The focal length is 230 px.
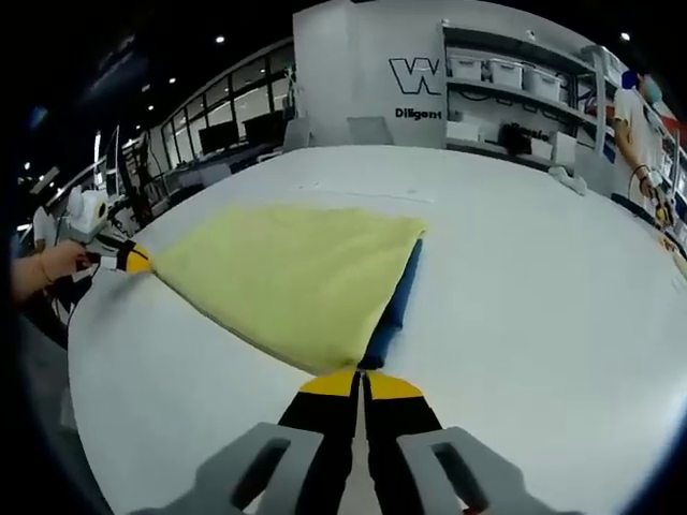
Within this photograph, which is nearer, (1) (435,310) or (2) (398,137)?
(1) (435,310)

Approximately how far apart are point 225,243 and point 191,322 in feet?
0.449

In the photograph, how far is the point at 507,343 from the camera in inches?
5.14

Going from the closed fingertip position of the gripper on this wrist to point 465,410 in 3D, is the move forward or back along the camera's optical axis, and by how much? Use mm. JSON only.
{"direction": "back", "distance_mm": 27}

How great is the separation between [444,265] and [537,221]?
0.227 m

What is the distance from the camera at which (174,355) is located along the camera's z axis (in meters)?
0.137

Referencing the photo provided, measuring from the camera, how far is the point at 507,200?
342 millimetres

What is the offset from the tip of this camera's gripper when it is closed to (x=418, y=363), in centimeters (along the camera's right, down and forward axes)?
(2.8, 0.5, 0.4)

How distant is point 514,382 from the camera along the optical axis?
0.350 ft

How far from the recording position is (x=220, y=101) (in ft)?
9.613

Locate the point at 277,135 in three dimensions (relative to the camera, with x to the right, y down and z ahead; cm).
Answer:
(-95.0, -160.0, 226.9)

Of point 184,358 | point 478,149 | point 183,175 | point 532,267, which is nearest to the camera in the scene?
point 184,358

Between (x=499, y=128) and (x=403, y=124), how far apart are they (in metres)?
1.053

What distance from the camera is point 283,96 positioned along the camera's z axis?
266.6cm

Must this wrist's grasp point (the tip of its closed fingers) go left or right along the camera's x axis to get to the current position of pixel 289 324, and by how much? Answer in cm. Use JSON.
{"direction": "left", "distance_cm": 6.0}

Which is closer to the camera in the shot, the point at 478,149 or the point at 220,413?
the point at 220,413

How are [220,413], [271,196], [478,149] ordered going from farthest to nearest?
[478,149] > [271,196] > [220,413]

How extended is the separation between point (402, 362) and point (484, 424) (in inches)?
2.69

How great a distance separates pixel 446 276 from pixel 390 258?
5.4 centimetres

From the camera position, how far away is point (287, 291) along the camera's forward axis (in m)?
0.183

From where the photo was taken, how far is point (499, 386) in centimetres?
10.7

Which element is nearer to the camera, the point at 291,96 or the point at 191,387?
the point at 191,387

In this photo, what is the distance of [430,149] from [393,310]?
82.7cm

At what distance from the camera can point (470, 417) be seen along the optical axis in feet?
0.317

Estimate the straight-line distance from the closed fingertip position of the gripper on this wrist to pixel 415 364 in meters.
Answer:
0.028

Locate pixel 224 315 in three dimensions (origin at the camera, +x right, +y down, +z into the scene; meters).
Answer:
(-0.113, 0.041, 0.169)

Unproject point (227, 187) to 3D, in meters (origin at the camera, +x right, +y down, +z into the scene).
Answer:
(-0.392, -0.247, 0.574)
